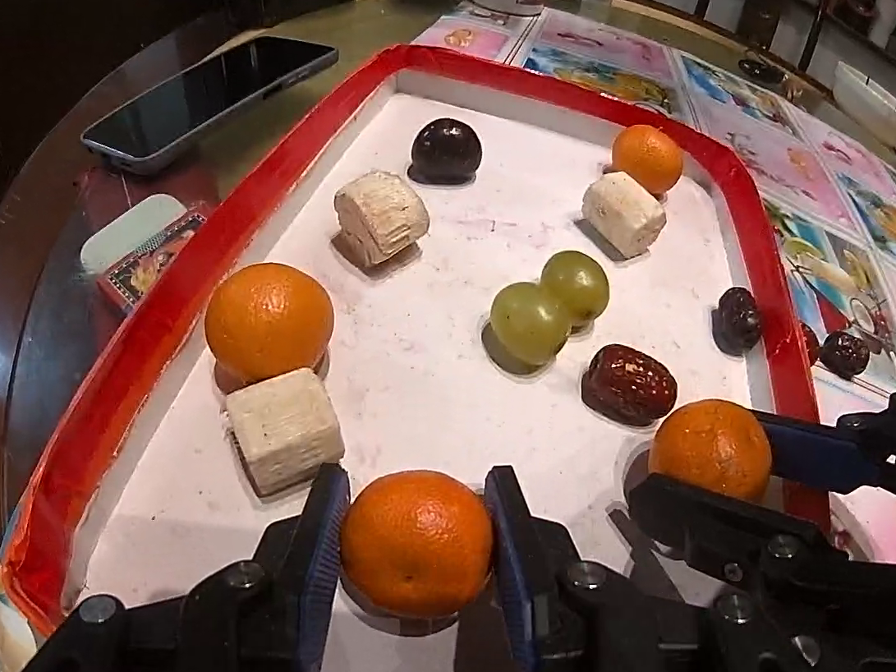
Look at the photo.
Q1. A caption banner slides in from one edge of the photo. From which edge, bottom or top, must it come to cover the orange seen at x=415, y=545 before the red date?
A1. Bottom

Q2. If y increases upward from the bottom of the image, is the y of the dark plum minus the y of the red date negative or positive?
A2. Positive

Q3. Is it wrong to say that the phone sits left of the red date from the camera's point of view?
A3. No

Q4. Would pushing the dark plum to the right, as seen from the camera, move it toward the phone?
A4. No

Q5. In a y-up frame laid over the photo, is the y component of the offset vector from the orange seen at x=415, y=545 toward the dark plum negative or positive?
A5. Positive

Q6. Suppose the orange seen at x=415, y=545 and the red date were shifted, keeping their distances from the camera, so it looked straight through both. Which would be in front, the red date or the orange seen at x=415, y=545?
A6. The orange

